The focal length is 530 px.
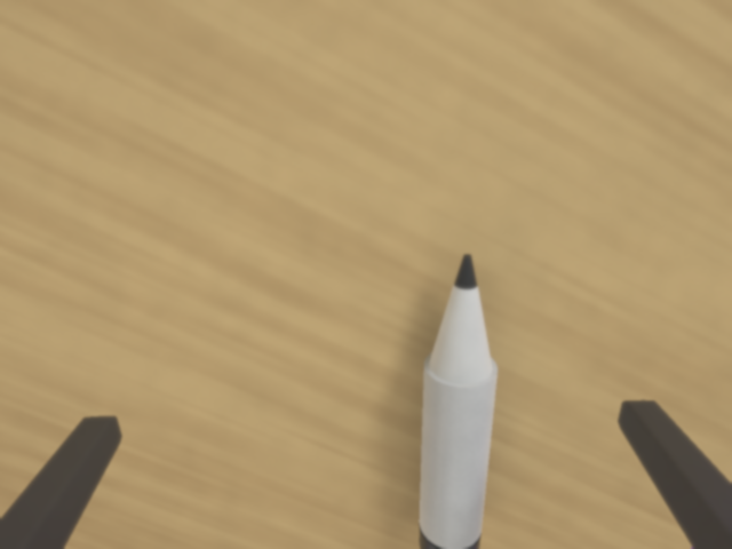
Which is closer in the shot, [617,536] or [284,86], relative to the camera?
[284,86]

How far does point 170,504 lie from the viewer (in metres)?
0.155

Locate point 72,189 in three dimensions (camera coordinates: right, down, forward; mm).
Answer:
(-64, -19, 117)

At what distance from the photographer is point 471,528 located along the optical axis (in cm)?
13.5

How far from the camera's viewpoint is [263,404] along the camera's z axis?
0.457 ft

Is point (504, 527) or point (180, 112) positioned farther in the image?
point (504, 527)

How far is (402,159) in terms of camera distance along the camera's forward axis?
0.368 ft

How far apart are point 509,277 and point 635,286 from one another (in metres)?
0.029

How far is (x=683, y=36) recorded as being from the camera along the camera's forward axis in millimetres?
101

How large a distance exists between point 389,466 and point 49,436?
0.094 metres

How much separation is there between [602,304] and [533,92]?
5.3 centimetres

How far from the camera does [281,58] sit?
0.105 metres

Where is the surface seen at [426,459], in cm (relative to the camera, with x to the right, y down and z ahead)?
(1.5, 4.5, 13.0)

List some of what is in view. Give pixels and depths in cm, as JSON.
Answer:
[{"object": "marker", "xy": [456, 422], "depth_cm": 12.0}]

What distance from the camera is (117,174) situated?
0.377 ft

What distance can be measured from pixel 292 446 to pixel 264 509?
26 mm

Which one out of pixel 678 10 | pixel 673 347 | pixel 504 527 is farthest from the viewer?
pixel 504 527

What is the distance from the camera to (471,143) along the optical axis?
111 millimetres
